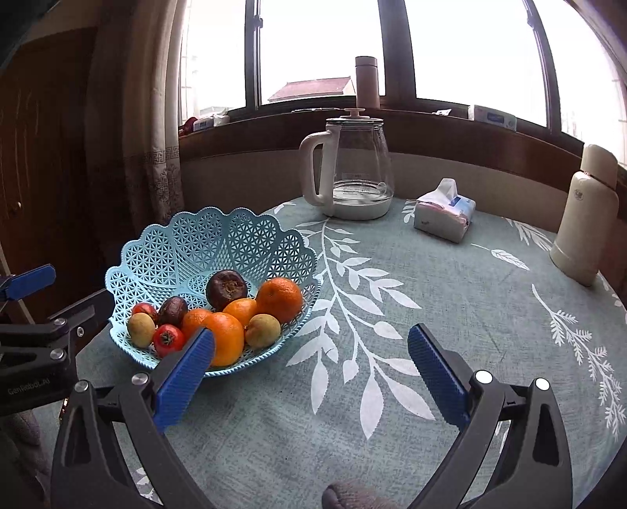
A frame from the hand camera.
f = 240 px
**how far the tissue pack @ (444, 213) from the surface at (178, 89)**
About 127.9 centimetres

**how far the surface at (152, 175) from the surface at (364, 208)**
About 82.6 centimetres

**how far the surface at (173, 213) from the light blue lattice basket @ (188, 243)**
About 71.5 centimetres

**how far the surface at (352, 130) from the surface at (409, 446)**
About 43.5 centimetres

**Could you estimate how far the light blue lattice basket @ (188, 243) is from the camera?**
About 27.5 centimetres

**hey which is further back, the tissue pack @ (444, 213) or the surface at (364, 208)**
The surface at (364, 208)

**Work out whether the surface at (380, 408) or the surface at (178, 89) is the more distant one.**
The surface at (178, 89)

